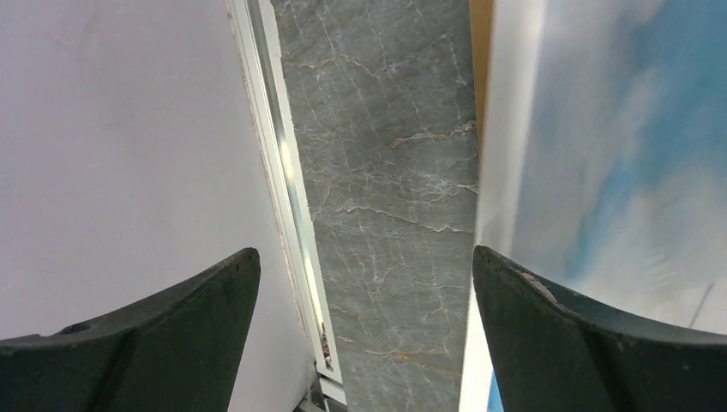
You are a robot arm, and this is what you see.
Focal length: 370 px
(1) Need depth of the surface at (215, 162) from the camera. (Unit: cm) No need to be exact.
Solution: About 25 cm
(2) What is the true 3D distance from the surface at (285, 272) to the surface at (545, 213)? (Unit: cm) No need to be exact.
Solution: About 24 cm
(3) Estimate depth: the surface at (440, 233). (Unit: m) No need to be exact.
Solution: About 0.17 m
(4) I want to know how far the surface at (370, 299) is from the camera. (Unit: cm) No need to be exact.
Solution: About 22 cm
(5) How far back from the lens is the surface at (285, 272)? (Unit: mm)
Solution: About 325 mm
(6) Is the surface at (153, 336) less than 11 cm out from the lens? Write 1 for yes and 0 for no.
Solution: 1
